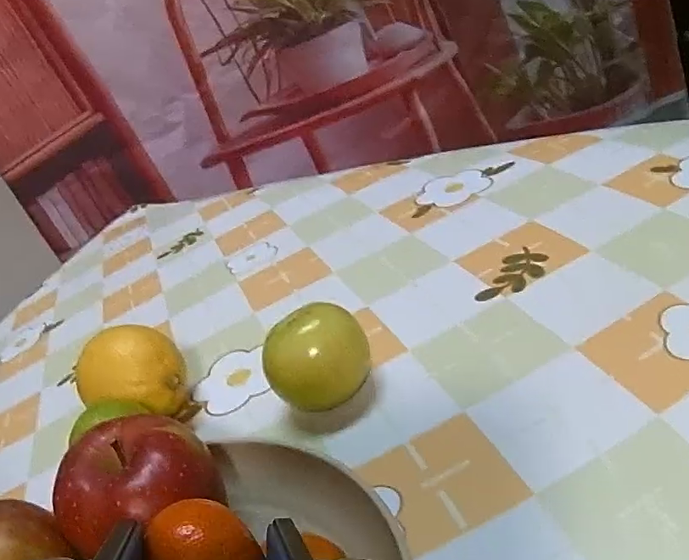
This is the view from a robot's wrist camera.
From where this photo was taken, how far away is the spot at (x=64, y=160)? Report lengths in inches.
35.3 inches.
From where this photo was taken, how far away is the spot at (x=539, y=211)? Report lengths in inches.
14.5 inches.
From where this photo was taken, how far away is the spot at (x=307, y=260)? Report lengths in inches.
17.1 inches.
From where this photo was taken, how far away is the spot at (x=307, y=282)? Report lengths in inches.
16.0 inches.
